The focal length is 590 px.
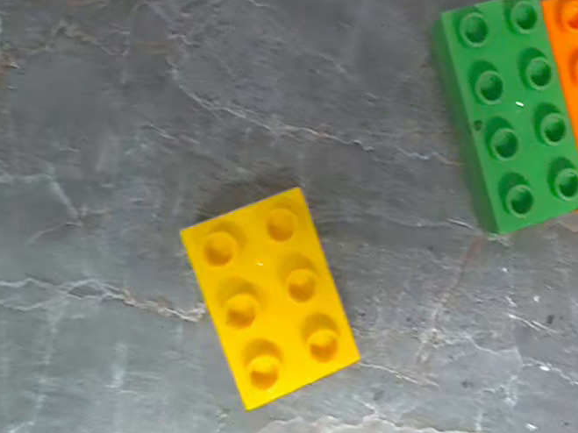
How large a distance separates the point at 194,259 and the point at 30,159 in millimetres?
54

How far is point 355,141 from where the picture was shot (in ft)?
0.61

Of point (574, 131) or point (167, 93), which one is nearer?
point (574, 131)

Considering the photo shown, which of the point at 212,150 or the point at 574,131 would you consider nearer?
the point at 574,131

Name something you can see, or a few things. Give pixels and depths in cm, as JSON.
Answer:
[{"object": "yellow studded plastic brick", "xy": [271, 298], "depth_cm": 16.7}, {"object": "green studded plastic brick", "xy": [510, 112], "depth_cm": 16.3}]

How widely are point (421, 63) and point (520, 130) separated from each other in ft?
0.13

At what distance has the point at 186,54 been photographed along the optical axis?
0.19 metres

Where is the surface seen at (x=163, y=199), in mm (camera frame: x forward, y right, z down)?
(187, -32, -5)

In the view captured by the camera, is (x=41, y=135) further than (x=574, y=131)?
Yes

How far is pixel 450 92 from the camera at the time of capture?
0.570ft

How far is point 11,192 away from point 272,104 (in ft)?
0.23

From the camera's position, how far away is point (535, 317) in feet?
0.60

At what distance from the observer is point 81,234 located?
0.617ft

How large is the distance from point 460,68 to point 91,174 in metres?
0.11

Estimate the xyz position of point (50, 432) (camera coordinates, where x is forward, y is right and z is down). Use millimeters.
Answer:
(189, -60, 55)

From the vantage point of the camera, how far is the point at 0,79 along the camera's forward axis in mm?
188

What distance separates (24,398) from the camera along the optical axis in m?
0.19

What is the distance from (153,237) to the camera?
0.19 m
